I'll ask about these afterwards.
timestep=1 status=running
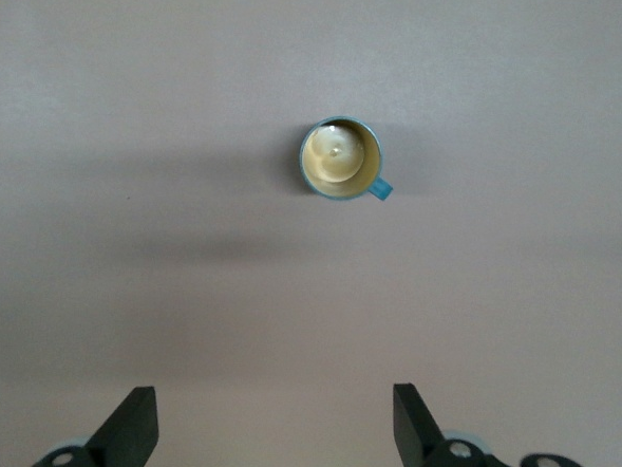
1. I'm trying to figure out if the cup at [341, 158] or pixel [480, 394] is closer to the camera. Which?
The cup at [341, 158].
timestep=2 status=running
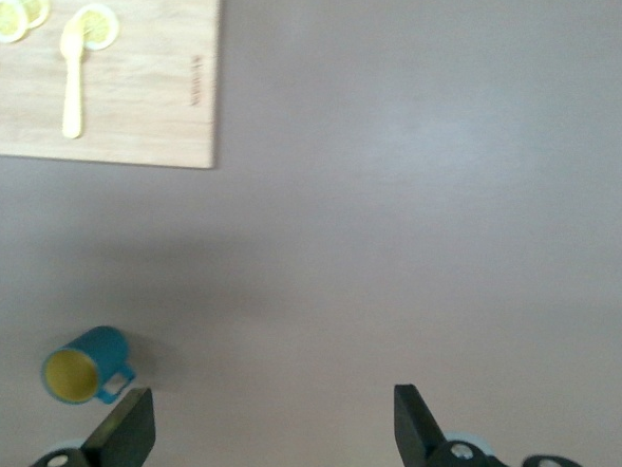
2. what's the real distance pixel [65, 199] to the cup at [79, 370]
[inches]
10.1 inches.
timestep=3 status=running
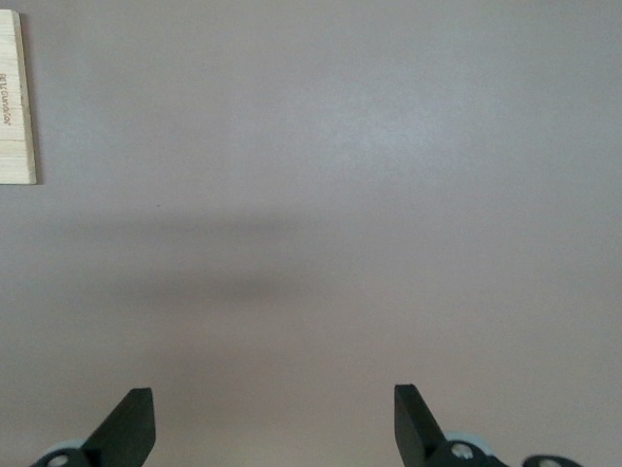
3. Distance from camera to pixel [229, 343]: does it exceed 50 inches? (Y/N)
N.
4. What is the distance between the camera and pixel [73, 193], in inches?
24.1 inches.
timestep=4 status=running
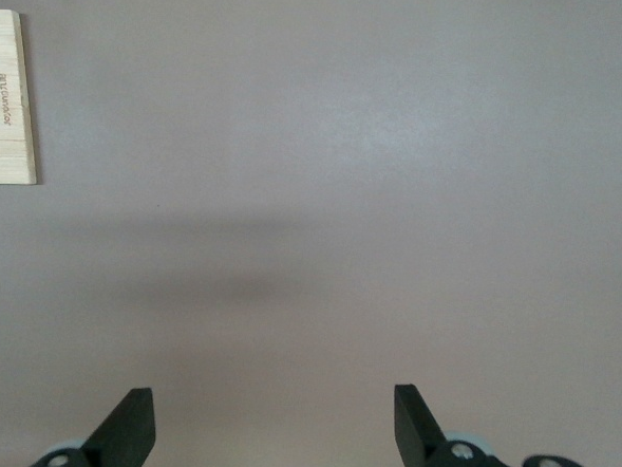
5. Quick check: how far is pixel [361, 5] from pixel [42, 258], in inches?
24.1 inches.
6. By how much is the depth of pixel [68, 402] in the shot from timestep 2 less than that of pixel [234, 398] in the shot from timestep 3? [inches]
4.5 inches.
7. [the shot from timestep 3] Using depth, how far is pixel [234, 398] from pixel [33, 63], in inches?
23.3 inches.
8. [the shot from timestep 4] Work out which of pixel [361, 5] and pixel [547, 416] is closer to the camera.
Pixel [361, 5].
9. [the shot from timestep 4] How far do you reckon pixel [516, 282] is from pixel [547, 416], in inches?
9.4 inches.
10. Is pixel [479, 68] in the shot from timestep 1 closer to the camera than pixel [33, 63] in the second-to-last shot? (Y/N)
Y.
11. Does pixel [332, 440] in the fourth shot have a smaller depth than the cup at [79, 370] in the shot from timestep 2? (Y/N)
N.
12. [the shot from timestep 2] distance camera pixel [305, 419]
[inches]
25.7 inches.
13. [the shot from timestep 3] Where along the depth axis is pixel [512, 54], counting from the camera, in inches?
22.6 inches.
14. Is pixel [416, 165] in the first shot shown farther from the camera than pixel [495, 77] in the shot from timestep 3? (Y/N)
N.
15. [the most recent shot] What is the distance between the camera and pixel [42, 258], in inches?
24.8 inches.
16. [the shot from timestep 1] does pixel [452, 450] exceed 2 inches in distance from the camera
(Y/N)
Y.
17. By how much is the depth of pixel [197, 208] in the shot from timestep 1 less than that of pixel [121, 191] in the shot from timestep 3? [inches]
3.7 inches.
